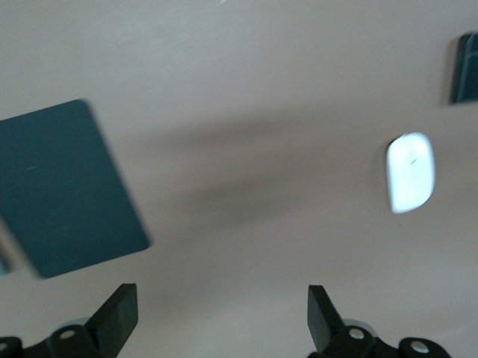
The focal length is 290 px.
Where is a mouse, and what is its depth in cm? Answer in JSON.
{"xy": [411, 171], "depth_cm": 39.8}
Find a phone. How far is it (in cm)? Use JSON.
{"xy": [464, 67], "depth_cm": 35.9}
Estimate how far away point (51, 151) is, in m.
0.34
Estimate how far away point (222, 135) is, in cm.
36.6
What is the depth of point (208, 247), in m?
0.42
